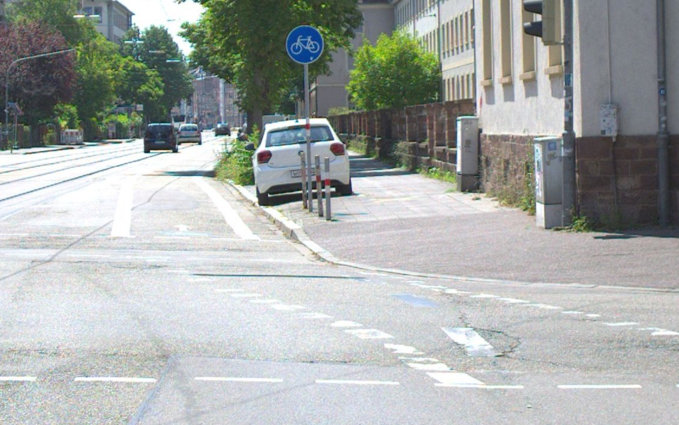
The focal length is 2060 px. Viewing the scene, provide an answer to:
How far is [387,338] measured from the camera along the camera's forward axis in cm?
1433

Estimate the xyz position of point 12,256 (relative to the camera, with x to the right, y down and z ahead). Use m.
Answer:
(-3.63, 0.49, 22.69)

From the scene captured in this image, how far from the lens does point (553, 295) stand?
18670 mm

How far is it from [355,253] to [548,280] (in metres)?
4.48

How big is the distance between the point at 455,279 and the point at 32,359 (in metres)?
8.48

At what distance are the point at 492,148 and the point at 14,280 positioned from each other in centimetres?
1729

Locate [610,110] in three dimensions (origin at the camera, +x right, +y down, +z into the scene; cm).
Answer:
(317, -119, 2415)

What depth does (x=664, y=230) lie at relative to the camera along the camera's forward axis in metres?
23.7

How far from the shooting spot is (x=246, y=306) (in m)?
16.8

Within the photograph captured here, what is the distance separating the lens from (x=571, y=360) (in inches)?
528

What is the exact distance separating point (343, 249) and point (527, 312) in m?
9.01

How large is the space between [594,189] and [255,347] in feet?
36.7

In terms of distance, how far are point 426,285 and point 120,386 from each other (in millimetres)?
7941

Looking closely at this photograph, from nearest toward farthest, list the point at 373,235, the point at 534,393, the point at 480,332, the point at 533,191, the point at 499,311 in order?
the point at 534,393 < the point at 480,332 < the point at 499,311 < the point at 373,235 < the point at 533,191

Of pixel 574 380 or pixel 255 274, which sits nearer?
pixel 574 380

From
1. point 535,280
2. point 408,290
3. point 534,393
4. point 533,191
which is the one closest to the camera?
point 534,393

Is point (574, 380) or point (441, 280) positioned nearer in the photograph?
point (574, 380)

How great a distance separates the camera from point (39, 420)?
10595mm

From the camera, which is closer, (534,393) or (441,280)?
(534,393)

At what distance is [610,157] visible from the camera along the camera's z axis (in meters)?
24.1

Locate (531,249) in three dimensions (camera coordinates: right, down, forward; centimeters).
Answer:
(214, 41, 2303)

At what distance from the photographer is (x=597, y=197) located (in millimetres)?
24387

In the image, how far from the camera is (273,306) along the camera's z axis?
1680 cm
